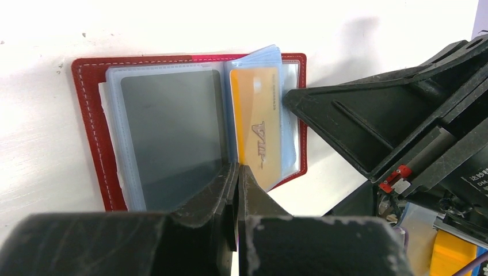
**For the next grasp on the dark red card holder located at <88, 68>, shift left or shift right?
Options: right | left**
left

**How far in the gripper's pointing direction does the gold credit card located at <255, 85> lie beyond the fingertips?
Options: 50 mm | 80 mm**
50 mm

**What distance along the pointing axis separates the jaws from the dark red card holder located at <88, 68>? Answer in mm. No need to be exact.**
16 mm

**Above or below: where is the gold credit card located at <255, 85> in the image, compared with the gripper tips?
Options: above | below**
above

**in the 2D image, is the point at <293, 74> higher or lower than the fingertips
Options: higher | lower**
higher

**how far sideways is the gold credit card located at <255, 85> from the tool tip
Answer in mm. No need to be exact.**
Right by 9 mm

